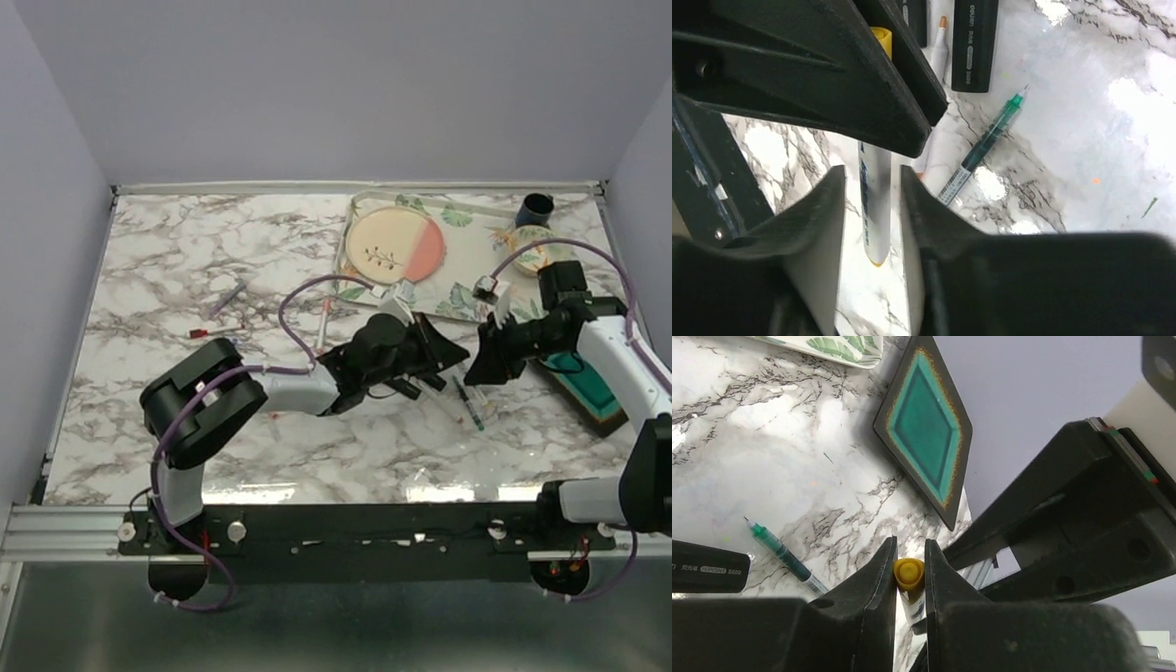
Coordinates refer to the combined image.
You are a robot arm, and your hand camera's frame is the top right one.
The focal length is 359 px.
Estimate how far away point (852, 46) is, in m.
0.095
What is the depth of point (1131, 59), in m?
0.194
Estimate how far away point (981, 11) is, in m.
0.213
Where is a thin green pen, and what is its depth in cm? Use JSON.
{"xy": [986, 146], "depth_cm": 22.6}
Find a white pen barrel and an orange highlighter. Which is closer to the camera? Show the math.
White pen barrel: at (873, 221), depth ~ 13.5 cm
Orange highlighter: at (975, 15), depth ~ 21.4 cm
Comparison: 13.5 < 21.4
Answer: white pen barrel
